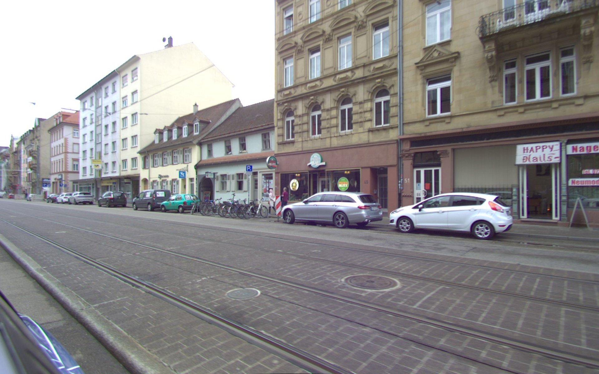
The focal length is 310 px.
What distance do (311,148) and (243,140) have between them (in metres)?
8.10

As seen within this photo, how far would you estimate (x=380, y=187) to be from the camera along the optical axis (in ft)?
58.6

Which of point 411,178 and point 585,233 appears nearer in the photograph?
point 585,233

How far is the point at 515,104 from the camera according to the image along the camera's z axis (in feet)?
42.8

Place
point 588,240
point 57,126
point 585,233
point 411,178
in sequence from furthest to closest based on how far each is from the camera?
point 57,126, point 411,178, point 585,233, point 588,240

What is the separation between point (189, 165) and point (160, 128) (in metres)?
13.5

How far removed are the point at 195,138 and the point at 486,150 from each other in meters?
24.8

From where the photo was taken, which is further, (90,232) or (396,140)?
(396,140)

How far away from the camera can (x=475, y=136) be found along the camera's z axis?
13994mm

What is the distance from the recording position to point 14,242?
8595mm

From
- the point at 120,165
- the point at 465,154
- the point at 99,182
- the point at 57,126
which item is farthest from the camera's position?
the point at 57,126

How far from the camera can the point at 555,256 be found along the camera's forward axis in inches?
274

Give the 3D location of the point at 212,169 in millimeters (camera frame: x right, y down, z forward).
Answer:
(-7505, -1479, 28295)

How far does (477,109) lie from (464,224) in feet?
21.9

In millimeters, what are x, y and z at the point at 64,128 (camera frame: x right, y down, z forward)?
(-47201, -11443, 63724)

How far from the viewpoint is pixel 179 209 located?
2291 centimetres

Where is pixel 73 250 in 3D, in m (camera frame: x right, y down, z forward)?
(-5.24, 1.48, 7.38)

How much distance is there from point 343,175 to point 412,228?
11.1m

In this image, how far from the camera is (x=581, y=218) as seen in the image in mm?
11724

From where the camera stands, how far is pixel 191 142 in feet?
97.7

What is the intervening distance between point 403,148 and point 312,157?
5.82 metres

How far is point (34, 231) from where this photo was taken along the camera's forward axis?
37.5ft

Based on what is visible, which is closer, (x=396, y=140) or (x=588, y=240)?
(x=588, y=240)
